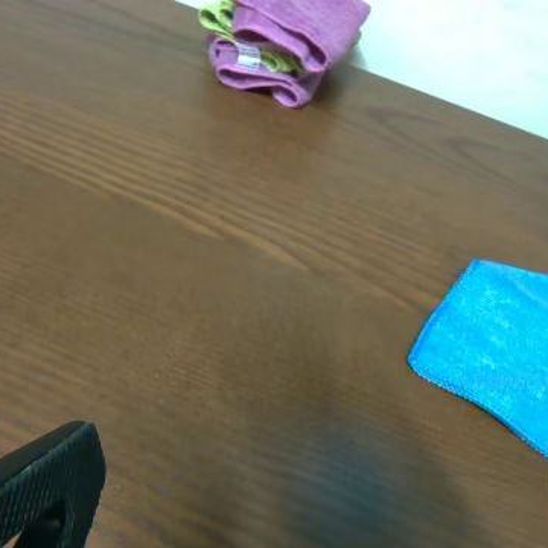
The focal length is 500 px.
(1) The purple cloth at (x=306, y=28): how do the jaws need to move on all three axes to get there? A rough figure will do.
Solution: Left by 16 mm, up by 76 mm, forward by 390 mm
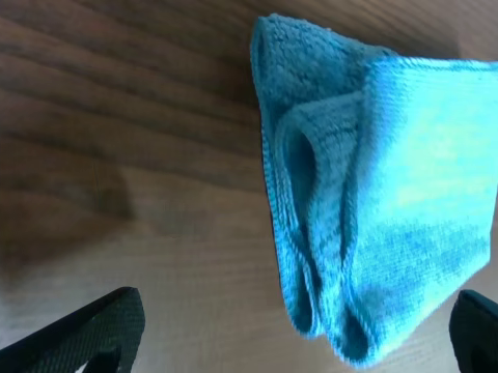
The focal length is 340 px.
(2) The cloth at (x=385, y=123): how do the jaws need to move on all three axes to get there? A rough figure will do.
Solution: Right by 37 mm, up by 36 mm, forward by 60 mm
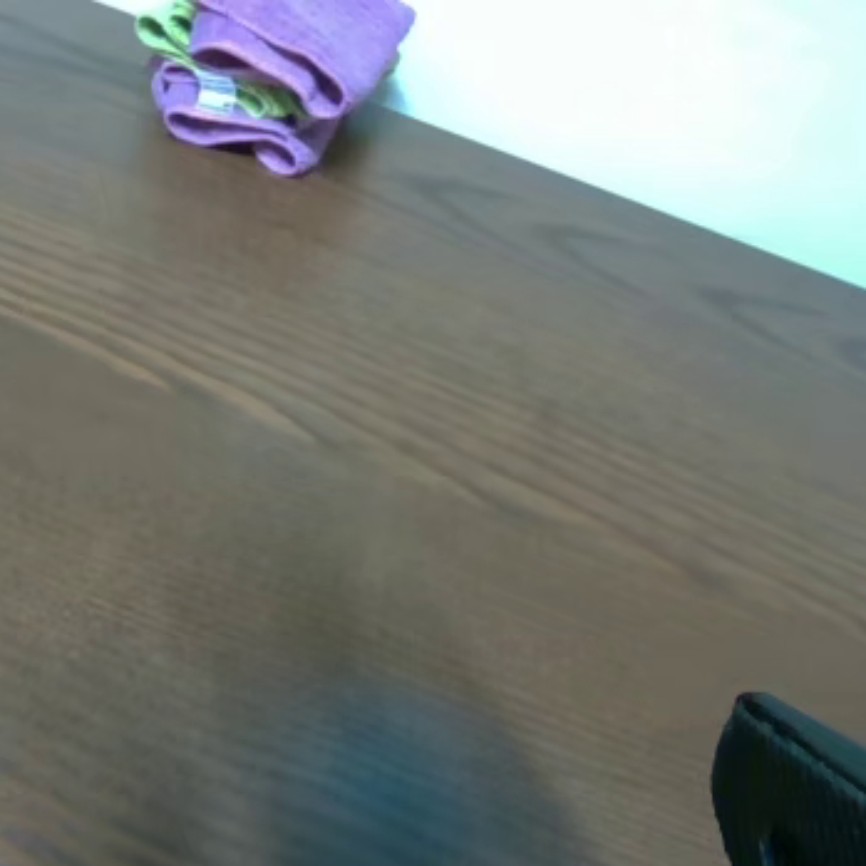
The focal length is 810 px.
(3) The purple cloth at (x=311, y=45): how do the jaws need to move on all three axes to get there? A rough figure will do.
Solution: Left by 16 mm, up by 76 mm, forward by 390 mm
